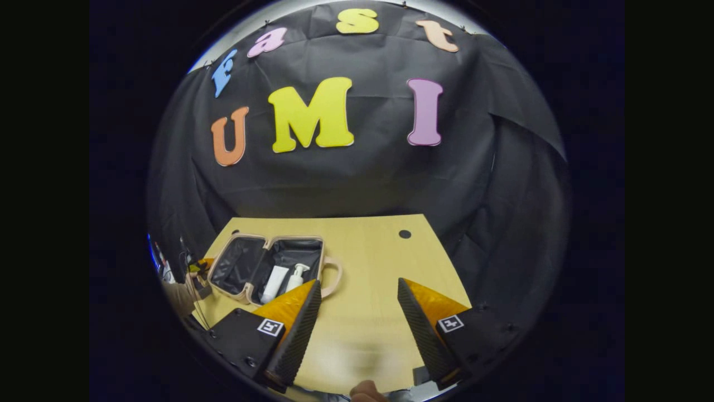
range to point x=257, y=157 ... 69.9 centimetres
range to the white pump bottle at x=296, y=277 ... 51.8 centimetres
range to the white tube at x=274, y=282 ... 51.1 centimetres
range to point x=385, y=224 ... 82.9 centimetres
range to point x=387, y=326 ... 41.1 centimetres
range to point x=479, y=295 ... 89.3 centimetres
